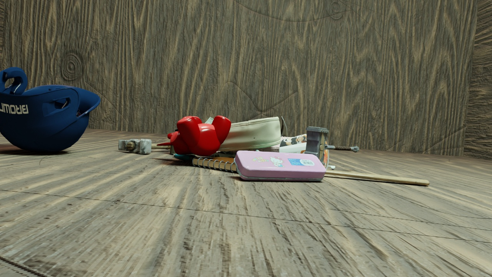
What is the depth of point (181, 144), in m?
1.190
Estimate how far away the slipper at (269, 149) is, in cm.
118.3
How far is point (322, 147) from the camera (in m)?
0.986
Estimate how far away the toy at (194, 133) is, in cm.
99.3
